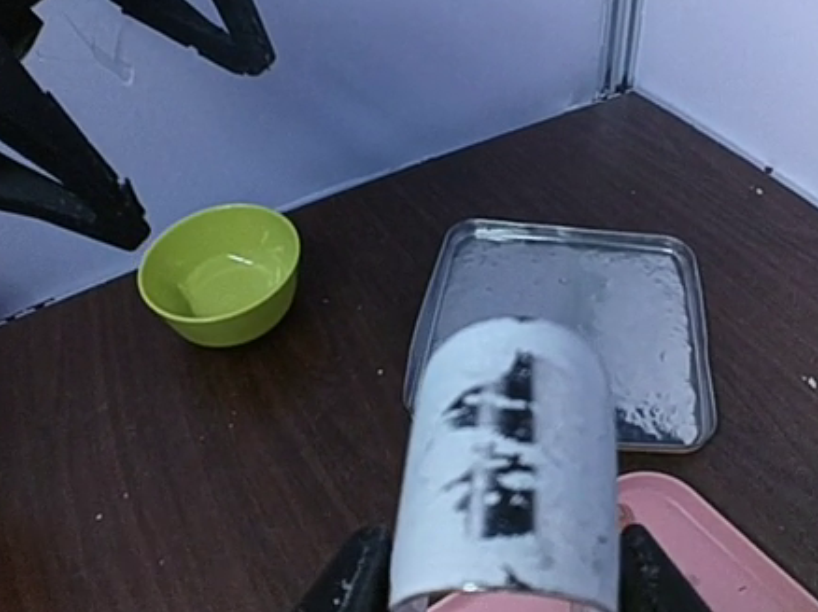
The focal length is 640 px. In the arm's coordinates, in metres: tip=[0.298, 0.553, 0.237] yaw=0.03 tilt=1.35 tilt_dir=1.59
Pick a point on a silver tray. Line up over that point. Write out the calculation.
Silver tray: pixel (626, 290)
Where the gripper would land: below the image
Gap right in the image ≈ 0.097 m
Gap up in the image ≈ 0.279 m
Image right, in the arm's axes = (cos(yaw), sin(yaw)) = (cos(0.03), sin(0.03)) = (1.000, 0.030)
Image up, in the arm's axes = (-sin(yaw), cos(yaw)) = (-0.030, 1.000)
Move = gap right × image right + gap up × image up = 0.097 × (1.000, 0.030) + 0.279 × (-0.030, 1.000) = (0.089, 0.282) m
New position = tip + move = (0.298, 0.553) + (0.089, 0.282) = (0.387, 0.835) m
Length of the move = √(0.089² + 0.282²) = 0.296 m
Already lined up (within 0.02 m)? 0.296 ≥ 0.02, so no
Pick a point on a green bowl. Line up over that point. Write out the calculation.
Green bowl: pixel (215, 275)
Where the gripper would land: below the image
Gap right in the image ≈ -0.196 m
Gap up in the image ≈ 0.278 m
Image right, in the arm's axes = (cos(yaw), sin(yaw)) = (cos(0.03), sin(0.03)) = (1.000, 0.030)
Image up, in the arm's axes = (-sin(yaw), cos(yaw)) = (-0.030, 1.000)
Move = gap right × image right + gap up × image up = -0.196 × (1.000, 0.030) + 0.278 × (-0.030, 1.000) = (-0.204, 0.272) m
New position = tip + move = (0.298, 0.553) + (-0.204, 0.272) = (0.094, 0.825) m
Length of the move = √((-0.204)² + 0.272²) = 0.340 m
Already lined up (within 0.02 m)? 0.340 ≥ 0.02, so no
